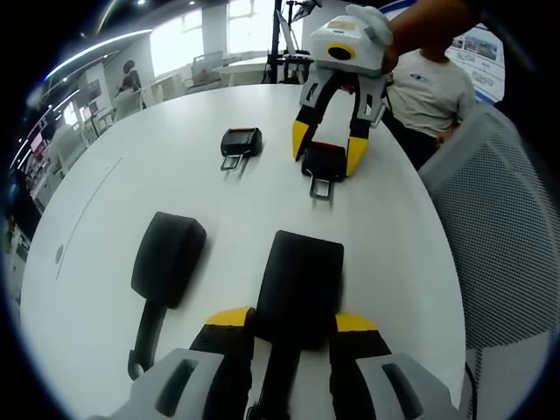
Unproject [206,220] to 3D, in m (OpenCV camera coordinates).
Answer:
(-0.082, -0.004, 0.170)

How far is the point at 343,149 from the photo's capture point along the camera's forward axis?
0.657ft

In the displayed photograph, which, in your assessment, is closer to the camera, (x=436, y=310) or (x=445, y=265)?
(x=436, y=310)

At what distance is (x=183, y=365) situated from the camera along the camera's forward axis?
0.046 meters

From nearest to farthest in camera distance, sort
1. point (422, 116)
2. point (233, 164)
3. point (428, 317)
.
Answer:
point (428, 317) → point (233, 164) → point (422, 116)

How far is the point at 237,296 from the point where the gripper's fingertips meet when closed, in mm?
46

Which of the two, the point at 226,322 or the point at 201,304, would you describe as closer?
the point at 226,322

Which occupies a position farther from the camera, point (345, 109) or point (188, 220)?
point (345, 109)

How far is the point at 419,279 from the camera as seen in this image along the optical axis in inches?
5.45

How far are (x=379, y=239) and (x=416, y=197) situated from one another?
10.2cm

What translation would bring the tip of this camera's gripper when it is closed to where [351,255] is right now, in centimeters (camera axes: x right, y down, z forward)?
(5.1, -3.3, 3.8)

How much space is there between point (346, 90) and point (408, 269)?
24.0 centimetres

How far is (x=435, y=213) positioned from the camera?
18.6 cm

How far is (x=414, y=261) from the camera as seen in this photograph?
150mm

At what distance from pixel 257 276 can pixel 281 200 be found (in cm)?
8.1

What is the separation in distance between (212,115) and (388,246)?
41.8cm

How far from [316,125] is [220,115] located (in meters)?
0.250

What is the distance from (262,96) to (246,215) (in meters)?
0.412

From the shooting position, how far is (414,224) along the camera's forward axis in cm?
17.5

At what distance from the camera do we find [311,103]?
0.185 m

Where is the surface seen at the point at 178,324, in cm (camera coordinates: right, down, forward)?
(-8.8, 7.9, 11.3)

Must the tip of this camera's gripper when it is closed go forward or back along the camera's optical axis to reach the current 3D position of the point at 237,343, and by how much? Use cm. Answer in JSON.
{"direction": "back", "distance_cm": 4.7}

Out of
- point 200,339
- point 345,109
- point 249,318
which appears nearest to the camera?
point 200,339

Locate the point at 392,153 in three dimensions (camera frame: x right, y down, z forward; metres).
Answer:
(0.174, -0.120, 0.259)

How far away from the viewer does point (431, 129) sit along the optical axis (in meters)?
0.577

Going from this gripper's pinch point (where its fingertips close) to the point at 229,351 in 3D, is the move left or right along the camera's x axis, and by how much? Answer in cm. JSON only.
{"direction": "left", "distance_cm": 2.8}

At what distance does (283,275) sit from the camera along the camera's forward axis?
0.373ft
